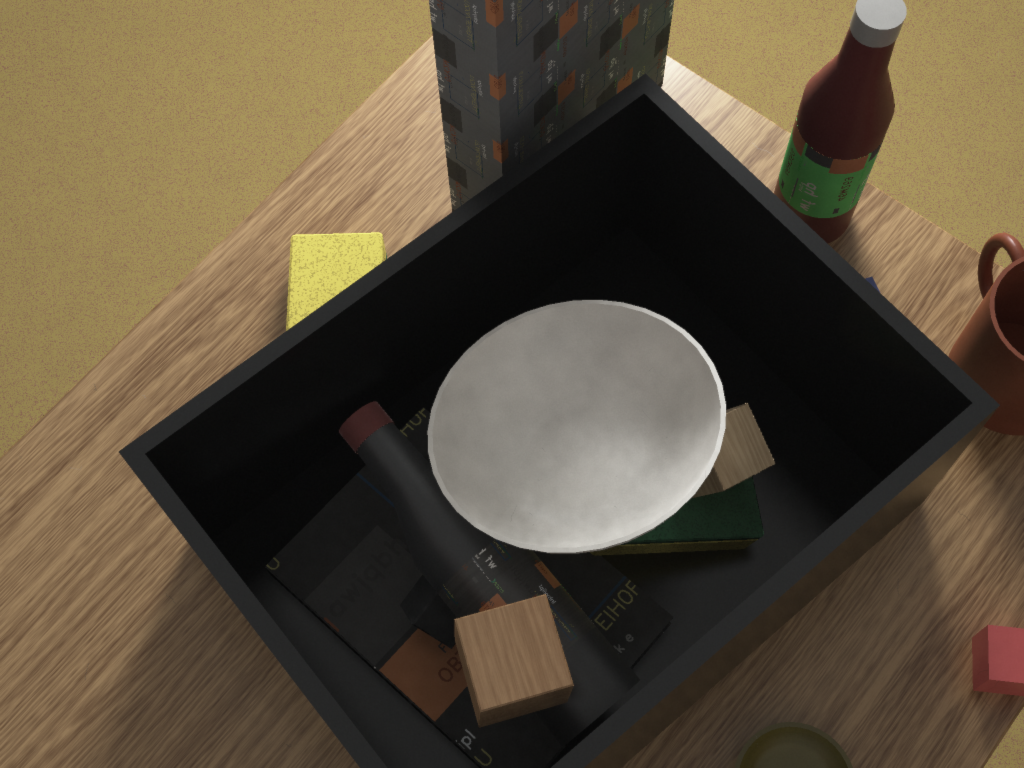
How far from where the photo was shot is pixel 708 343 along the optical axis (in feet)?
3.217

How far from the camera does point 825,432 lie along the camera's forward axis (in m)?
0.951

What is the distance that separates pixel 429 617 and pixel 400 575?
61mm

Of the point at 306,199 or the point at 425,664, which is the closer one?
the point at 425,664

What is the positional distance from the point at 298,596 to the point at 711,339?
0.341m

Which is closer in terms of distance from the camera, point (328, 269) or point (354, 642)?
point (354, 642)

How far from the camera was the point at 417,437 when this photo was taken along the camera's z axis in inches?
36.87

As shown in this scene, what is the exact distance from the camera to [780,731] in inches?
33.89

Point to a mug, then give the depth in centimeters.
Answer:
[989,343], 88.5 centimeters

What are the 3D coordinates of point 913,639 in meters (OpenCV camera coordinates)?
(0.262, 0.167, 0.895)

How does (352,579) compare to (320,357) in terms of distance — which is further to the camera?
(352,579)

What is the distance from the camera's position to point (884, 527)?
86.7cm

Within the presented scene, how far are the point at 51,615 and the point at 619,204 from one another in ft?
1.573

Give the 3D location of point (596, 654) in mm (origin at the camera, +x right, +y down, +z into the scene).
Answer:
(48, 155, 787)

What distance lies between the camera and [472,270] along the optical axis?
2.920 feet

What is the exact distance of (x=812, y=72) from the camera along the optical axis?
2.072 m

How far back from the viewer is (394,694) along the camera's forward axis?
2.899ft

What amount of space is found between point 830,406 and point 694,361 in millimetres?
156
